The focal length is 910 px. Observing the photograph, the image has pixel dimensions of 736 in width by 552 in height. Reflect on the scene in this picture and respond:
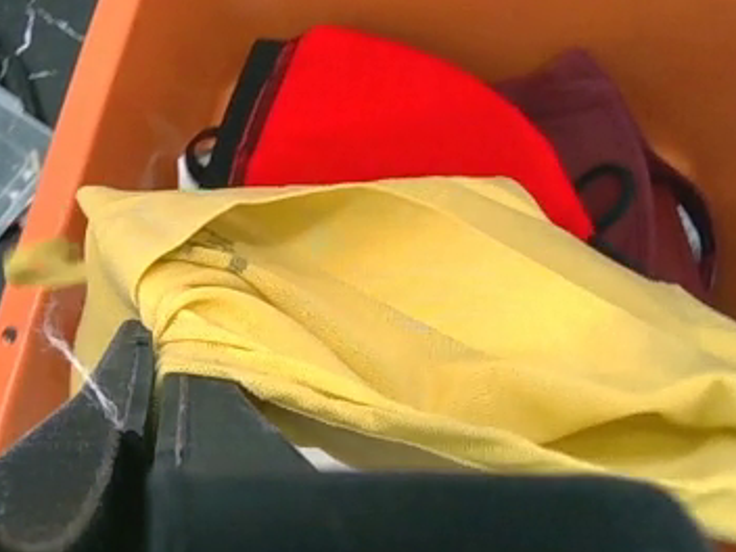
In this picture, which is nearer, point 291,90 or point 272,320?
point 272,320

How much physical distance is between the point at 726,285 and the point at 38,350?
0.26 metres

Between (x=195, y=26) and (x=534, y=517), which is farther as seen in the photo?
(x=195, y=26)

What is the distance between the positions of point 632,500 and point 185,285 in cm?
11.1

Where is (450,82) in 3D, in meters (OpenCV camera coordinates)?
(0.030, -0.075, 0.357)

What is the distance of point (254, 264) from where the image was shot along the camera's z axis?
0.479ft

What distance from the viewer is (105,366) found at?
0.11m

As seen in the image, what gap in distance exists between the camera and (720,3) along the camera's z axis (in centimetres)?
34.3

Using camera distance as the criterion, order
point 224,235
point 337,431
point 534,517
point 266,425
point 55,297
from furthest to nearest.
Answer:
1. point 55,297
2. point 224,235
3. point 337,431
4. point 266,425
5. point 534,517

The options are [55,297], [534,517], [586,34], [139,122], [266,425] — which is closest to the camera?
[534,517]

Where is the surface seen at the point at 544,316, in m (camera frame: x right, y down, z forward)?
(0.028, 0.007, 0.157)

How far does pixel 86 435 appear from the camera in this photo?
3.57 inches

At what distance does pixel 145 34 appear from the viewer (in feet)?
1.10

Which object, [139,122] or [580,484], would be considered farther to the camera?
[139,122]

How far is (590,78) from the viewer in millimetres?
365

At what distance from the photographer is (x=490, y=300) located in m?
0.16

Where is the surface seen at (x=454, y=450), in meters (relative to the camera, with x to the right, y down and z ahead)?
(0.011, 0.023, 0.126)

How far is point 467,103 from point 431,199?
20.5 cm

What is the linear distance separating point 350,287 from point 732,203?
0.27 meters

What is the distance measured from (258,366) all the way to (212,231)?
32mm

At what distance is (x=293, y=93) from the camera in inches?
14.10

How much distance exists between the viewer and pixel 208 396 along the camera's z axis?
10.5 centimetres

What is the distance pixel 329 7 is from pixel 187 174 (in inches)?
3.54
